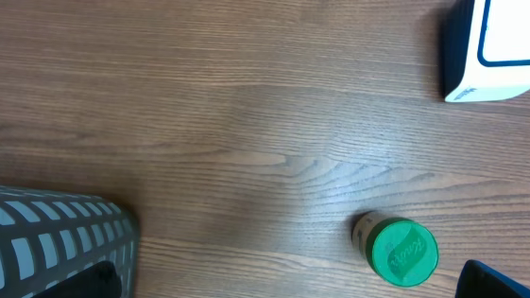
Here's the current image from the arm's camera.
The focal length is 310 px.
Q: The gripper must shift which way to line up with the white barcode scanner, left or right? Answer in a sentence.
A: Aligning the TCP with the white barcode scanner requires a shift to the right.
Q: Are the gripper fingertips closer than 9 inches to the grey basket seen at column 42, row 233?
A: yes
Q: In the image, to point at the white barcode scanner, up or down for the end effector? Answer in a sentence.
A: In my own camera frame, to point at the white barcode scanner I have to go up.
